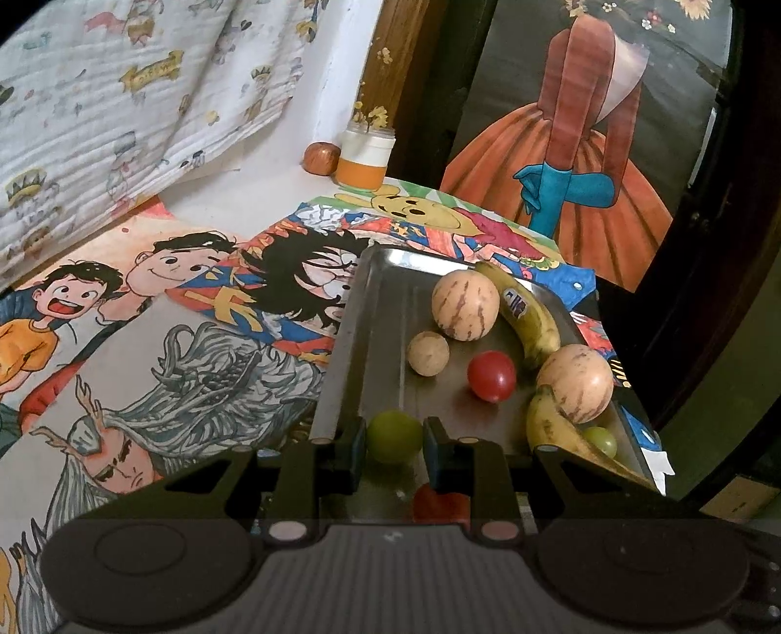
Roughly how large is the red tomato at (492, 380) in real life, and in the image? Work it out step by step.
Physical span: about 3.2 cm
Opposite edges: (484, 352), (499, 400)
Span in the image = sqrt((499 - 484)^2 + (400 - 352)^2) = 50 px
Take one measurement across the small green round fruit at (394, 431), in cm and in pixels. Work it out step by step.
Physical span: about 2.4 cm
Opposite edges: (394, 410), (394, 464)
Span in the image = 464 - 410 = 54 px
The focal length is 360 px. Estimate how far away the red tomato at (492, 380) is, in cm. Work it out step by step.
Distance from the camera = focal length * physical span / span in the image = 360 * 3.2 / 50 = 23.0 cm
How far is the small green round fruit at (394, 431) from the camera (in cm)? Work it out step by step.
Distance from the camera = focal length * physical span / span in the image = 360 * 2.4 / 54 = 16.0 cm
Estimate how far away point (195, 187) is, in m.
0.372
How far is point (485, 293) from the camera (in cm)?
25.3
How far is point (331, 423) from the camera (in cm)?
16.6
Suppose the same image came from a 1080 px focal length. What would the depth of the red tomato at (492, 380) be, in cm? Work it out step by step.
Distance from the camera = focal length * physical span / span in the image = 1080 * 3.2 / 50 = 69.1 cm
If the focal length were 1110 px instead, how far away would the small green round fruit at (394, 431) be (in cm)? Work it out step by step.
Distance from the camera = focal length * physical span / span in the image = 1110 * 2.4 / 54 = 49.3 cm
